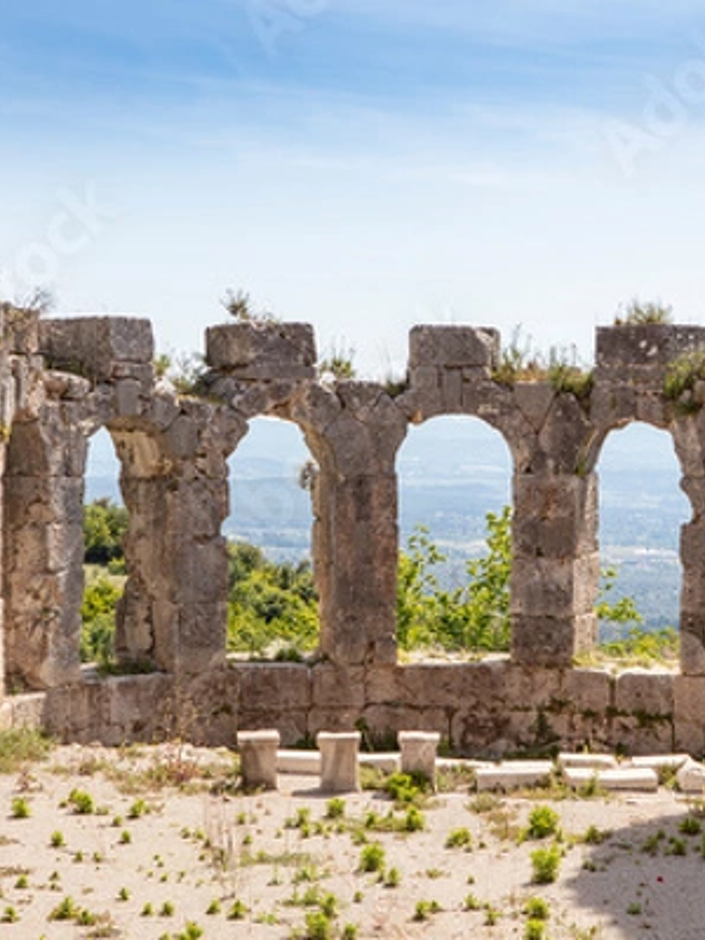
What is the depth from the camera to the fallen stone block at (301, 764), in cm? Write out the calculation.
Edges: (276, 762), (320, 763)
True size parallel to the image plane ≈ 36.8 cm
Apparent size = √((320 − 276)² + (763 − 762)²) = 44 px
Focal length ≈ 1720 px
Distance from the camera = focal length × true size ÷ apparent size = 1720 × 36.8 ÷ 44 = 1438.5 cm
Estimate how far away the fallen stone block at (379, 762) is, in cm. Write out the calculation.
Edges: (359, 763), (400, 762)
True size parallel to the image plane ≈ 33.8 cm
Apparent size = √((400 − 359)² + (763 − 762)²) = 41 px
Distance from the camera = focal length × true size ÷ apparent size = 1720 × 33.8 ÷ 41 = 1418.0 cm
